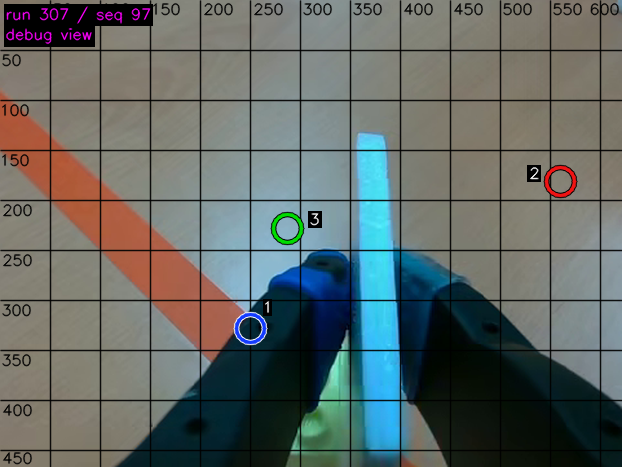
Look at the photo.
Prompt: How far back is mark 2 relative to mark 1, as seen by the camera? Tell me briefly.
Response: Looks like 0.124 m.

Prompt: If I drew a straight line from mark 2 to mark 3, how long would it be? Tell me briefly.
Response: 0.115 m or so.

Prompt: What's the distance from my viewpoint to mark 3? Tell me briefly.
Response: Depth: 0.197 m.

